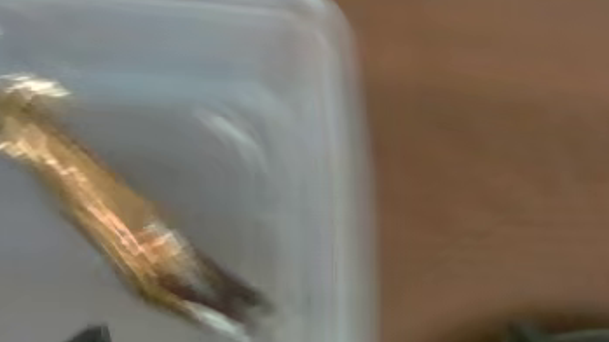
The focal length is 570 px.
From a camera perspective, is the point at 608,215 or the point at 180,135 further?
the point at 608,215

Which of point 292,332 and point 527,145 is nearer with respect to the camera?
point 292,332

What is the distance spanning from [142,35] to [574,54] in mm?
278

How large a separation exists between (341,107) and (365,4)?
7.6cm

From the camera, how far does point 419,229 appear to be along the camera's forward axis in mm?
314

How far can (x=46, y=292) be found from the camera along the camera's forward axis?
0.270 metres

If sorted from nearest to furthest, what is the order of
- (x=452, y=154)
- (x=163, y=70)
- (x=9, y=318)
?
(x=9, y=318) → (x=163, y=70) → (x=452, y=154)

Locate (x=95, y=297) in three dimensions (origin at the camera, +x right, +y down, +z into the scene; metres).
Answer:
(-0.100, 0.060, 0.273)

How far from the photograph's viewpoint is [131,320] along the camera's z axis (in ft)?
0.890

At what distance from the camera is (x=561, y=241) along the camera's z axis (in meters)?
0.326

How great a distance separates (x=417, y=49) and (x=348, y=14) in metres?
0.049

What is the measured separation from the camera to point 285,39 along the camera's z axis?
332 millimetres

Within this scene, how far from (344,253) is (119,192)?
0.119 metres

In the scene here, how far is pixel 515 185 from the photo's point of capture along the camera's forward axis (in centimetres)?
33.4

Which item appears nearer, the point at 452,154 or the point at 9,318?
the point at 9,318

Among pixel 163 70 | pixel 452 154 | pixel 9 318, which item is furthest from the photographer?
pixel 452 154

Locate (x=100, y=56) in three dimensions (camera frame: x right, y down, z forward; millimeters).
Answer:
(-106, -60, 295)

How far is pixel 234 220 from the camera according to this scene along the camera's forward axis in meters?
0.296

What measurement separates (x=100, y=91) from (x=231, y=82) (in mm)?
70

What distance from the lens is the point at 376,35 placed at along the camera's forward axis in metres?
0.352

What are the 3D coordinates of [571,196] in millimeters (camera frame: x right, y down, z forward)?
(160, 15, 337)

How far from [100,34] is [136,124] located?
52 millimetres

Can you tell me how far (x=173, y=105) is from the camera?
31.1 centimetres
